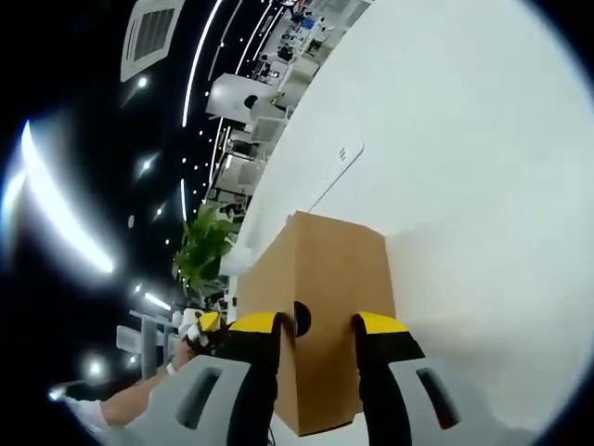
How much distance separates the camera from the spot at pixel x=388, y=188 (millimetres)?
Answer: 193 mm or so.
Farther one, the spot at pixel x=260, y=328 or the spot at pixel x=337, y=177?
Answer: The spot at pixel x=337, y=177 is the farther one.
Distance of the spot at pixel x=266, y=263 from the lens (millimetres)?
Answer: Somewhere near 186 mm.
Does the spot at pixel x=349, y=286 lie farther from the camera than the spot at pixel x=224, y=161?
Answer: nope
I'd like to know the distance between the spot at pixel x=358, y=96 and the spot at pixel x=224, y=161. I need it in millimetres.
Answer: About 5710 mm apart.
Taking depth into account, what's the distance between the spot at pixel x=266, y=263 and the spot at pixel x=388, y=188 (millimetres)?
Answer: approx 146 mm
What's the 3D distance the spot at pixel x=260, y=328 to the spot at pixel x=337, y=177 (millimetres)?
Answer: roughly 254 mm
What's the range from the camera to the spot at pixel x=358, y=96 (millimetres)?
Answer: It's roughly 287 mm from the lens.
